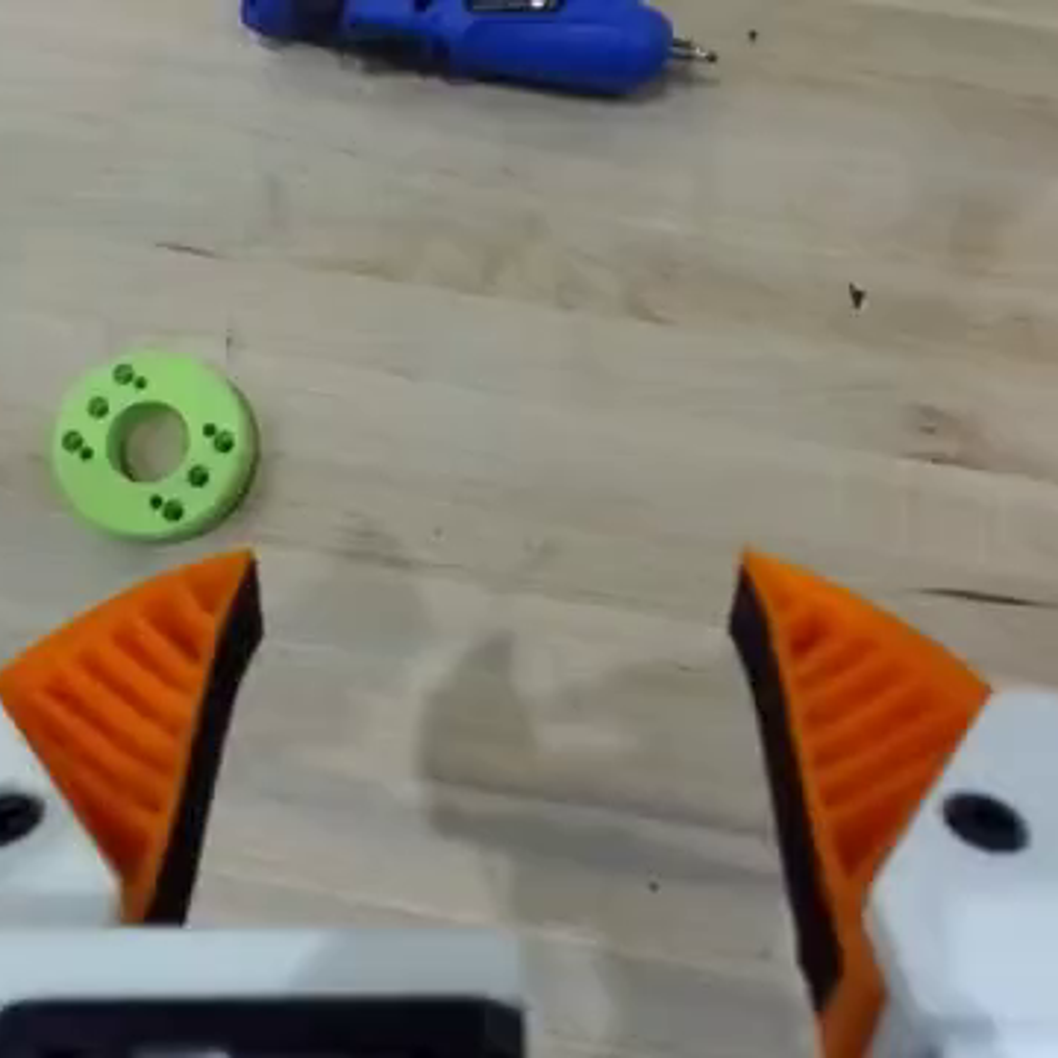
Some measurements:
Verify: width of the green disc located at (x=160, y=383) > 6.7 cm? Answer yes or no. Yes
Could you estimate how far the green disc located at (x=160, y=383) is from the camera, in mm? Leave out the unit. 486
